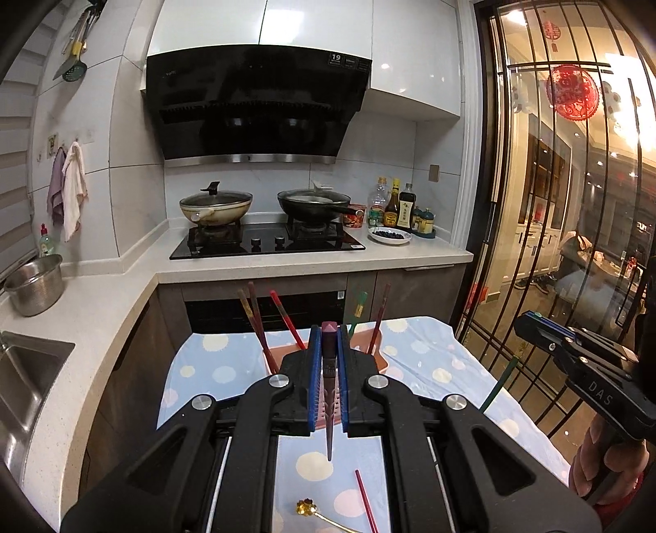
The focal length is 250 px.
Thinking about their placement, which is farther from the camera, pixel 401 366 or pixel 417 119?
pixel 417 119

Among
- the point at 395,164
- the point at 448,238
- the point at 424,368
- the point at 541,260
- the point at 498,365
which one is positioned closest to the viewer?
the point at 424,368

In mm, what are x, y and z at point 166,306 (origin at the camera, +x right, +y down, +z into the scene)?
(-565, 142, 742)

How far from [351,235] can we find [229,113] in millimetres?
792

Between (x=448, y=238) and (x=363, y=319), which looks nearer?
(x=363, y=319)

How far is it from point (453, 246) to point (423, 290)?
0.988ft

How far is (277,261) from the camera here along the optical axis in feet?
2.73

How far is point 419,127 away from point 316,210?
93.6cm

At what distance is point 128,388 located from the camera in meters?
0.41

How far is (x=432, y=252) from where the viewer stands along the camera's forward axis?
1.04 m

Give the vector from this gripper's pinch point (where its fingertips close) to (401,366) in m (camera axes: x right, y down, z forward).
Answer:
(0.157, 0.181, 0.366)

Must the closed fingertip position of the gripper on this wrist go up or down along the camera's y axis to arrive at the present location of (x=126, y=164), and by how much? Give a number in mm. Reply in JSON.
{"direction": "up", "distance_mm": 395}

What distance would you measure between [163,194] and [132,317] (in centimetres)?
84.8

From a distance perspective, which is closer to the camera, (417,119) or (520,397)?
(520,397)

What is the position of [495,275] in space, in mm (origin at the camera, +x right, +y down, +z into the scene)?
(797, 45, 1014)

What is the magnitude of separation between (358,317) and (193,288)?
2.038 feet

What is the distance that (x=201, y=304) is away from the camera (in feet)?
2.59

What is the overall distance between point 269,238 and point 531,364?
1307 mm

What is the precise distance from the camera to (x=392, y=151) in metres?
1.37

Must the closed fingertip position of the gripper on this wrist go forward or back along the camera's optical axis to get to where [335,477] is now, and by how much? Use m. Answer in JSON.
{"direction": "forward", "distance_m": 0.136}

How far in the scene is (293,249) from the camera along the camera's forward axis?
0.94 metres

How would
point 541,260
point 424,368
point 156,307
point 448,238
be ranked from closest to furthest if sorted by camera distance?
point 424,368
point 156,307
point 541,260
point 448,238

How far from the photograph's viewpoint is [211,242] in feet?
3.06

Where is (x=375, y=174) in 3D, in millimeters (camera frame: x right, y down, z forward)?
(274, -538, 1395)

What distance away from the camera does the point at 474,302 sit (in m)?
1.12

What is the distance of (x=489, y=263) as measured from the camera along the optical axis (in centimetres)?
101.4

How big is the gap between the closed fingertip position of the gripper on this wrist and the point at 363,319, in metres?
0.92
